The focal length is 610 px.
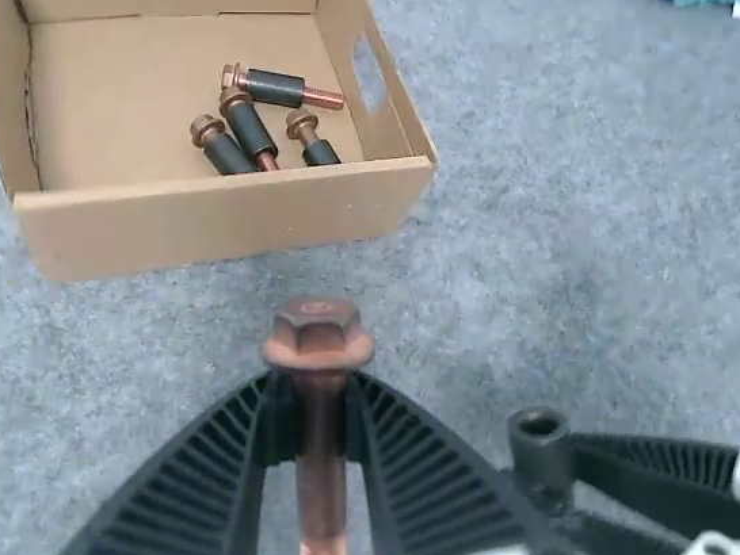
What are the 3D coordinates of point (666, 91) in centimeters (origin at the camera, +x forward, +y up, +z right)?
(48.3, 14.4, 22.9)

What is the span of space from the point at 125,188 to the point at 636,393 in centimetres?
28.7

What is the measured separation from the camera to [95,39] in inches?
14.53

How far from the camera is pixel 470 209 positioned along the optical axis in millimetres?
381

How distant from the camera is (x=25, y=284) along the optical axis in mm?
290

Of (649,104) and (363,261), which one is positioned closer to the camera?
(363,261)

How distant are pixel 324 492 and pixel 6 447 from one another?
197mm

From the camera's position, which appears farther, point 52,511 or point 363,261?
point 363,261

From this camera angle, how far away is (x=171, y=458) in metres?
0.090

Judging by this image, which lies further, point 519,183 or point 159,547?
point 519,183

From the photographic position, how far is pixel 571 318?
36.1 centimetres

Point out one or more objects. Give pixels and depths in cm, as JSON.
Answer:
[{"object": "bolt", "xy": [313, 348], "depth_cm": 11.8}]

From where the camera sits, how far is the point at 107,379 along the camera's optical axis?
27.8 centimetres

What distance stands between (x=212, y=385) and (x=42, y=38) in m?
0.238

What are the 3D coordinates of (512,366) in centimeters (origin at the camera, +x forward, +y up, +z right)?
(33.7, -4.8, 7.8)

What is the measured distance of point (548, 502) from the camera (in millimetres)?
197

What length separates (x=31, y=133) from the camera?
327mm

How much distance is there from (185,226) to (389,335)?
11.9 cm
